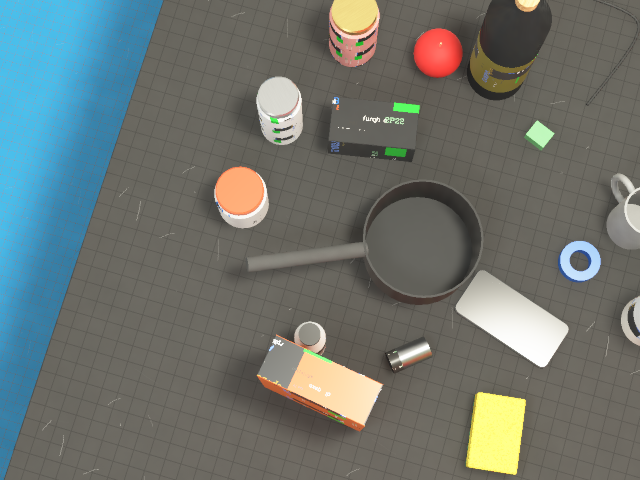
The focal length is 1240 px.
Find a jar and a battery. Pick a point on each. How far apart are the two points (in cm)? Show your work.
Jar: pixel (241, 197), depth ≈ 176.1 cm
Battery: pixel (408, 355), depth ≈ 178.3 cm
Offset in the image plane ≈ 32.8 cm
Depth offset = 178.3 - 176.1 = 2.2 cm
Total distance = √(offset in the image plane² + depth offset²) = √(32.8² + 2.2²) = 32.9 cm
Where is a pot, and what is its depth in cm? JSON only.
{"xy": [406, 243], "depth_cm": 184.2}
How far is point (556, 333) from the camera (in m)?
1.81
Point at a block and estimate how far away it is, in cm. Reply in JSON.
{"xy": [539, 135], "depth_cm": 185.7}
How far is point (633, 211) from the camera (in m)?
1.85
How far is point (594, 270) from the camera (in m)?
1.82
